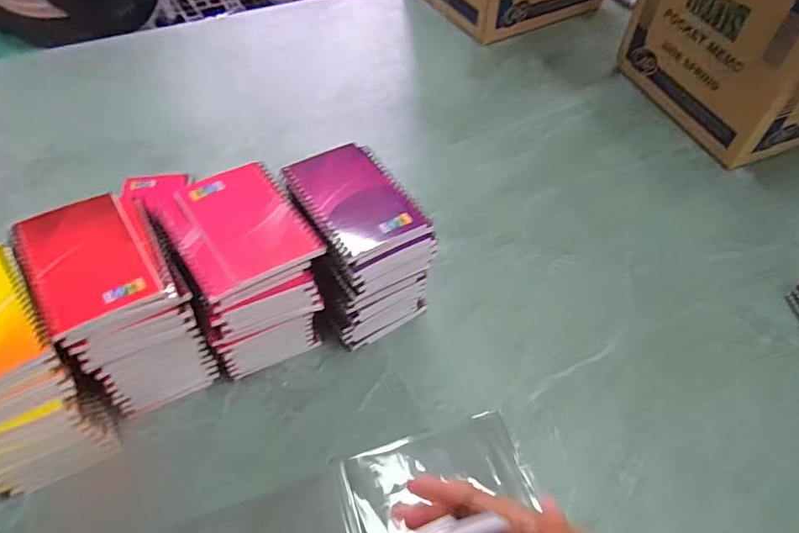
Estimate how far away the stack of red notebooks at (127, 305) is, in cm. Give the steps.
Edge pixels: (73, 202), (157, 407)
Physical size ≈ 20.3 cm
Size in the image = √((157 - 73)² + (407 - 202)²) = 222 px
Focal length ≈ 530 px
Depth = focal length × physical size / size in the image = 530 × 20.3 / 222 = 48.5 cm
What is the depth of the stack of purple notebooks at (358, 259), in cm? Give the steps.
Edge pixels: (337, 146), (392, 331)
Physical size ≈ 19.6 cm
Size in the image = √((392 - 337)² + (331 - 146)²) = 193 px
Depth = focal length × physical size / size in the image = 530 × 19.6 / 193 = 53.8 cm
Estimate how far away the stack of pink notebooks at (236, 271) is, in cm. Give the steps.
Edge pixels: (159, 176), (264, 369)
Physical size ≈ 21.5 cm
Size in the image = √((264 - 159)² + (369 - 176)²) = 220 px
Depth = focal length × physical size / size in the image = 530 × 21.5 / 220 = 51.8 cm
